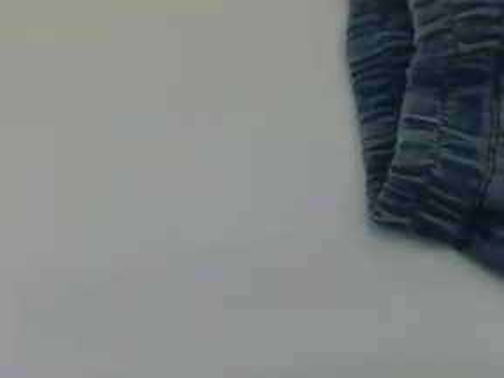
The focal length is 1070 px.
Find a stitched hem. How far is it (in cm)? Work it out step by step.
Pixel: (427, 20)
Edges: (353, 82), (495, 74)
Apparent size = sqrt((495 - 353)^2 + (82 - 74)^2) = 142 px
Real size ≈ 6.1 cm
Depth = focal length * real size / apparent size = 1070 * 6.1 / 142 = 46.0 cm
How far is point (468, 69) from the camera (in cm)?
45.9
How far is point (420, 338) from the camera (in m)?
0.427
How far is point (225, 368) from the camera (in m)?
0.424
